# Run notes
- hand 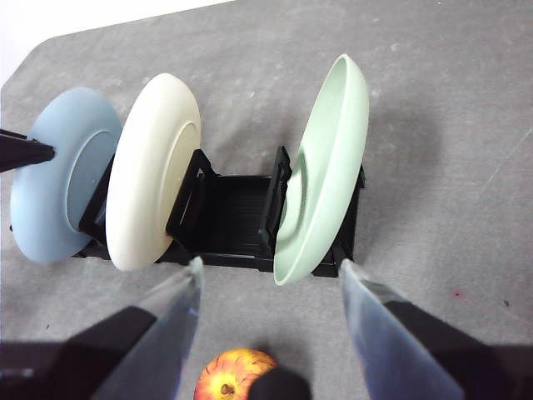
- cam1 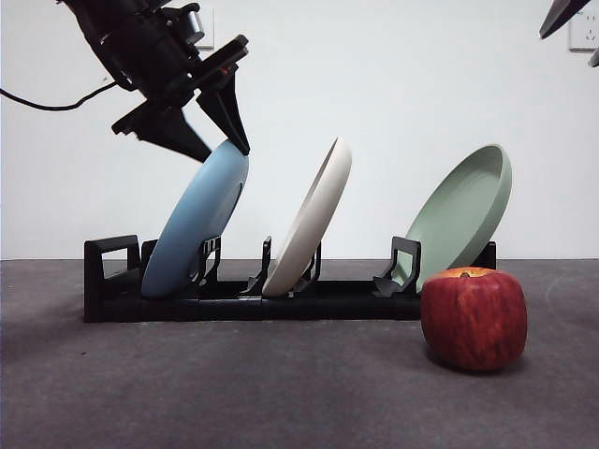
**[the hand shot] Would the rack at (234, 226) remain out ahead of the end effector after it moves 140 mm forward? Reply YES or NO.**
YES.

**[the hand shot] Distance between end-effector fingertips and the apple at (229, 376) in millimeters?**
196 mm.

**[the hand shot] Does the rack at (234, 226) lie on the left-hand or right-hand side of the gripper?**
Left.

